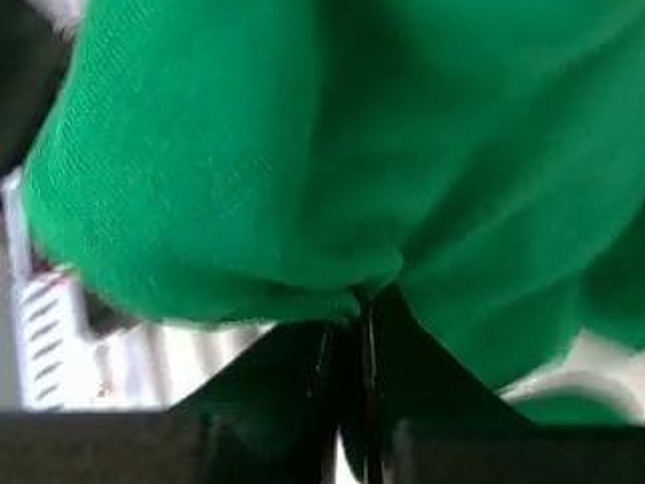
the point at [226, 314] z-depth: 10.1 cm
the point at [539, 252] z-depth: 15.8 cm
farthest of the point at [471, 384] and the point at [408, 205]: the point at [408, 205]
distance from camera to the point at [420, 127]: 10.5 cm
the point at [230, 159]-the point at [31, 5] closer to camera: the point at [230, 159]
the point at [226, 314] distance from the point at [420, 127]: 3.5 cm
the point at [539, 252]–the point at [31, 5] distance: 27.5 cm
